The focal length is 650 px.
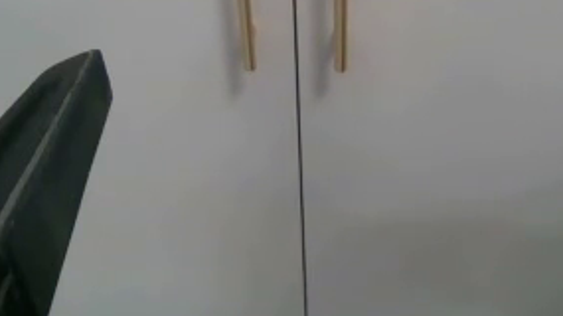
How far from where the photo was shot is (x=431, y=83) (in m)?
0.600

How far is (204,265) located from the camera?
79.1 centimetres

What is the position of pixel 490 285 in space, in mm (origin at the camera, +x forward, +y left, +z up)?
(783, -251, -151)

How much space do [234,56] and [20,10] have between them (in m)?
0.195

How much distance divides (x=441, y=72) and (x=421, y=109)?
0.046 m

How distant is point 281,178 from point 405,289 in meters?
0.231

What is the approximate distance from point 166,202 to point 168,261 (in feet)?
0.325

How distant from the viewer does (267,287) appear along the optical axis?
31.88 inches

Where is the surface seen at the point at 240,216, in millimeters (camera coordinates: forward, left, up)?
(732, 46, -63)

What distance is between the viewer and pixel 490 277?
0.775 metres

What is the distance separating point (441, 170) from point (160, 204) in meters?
0.306

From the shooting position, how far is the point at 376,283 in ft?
2.601

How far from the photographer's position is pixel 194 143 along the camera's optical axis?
2.183 feet

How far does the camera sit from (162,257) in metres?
0.784

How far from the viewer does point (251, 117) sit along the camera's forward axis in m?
0.640

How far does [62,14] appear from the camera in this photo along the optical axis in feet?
1.891

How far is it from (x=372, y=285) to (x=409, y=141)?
227mm

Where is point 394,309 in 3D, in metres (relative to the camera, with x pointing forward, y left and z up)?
(0.825, -0.141, -0.187)
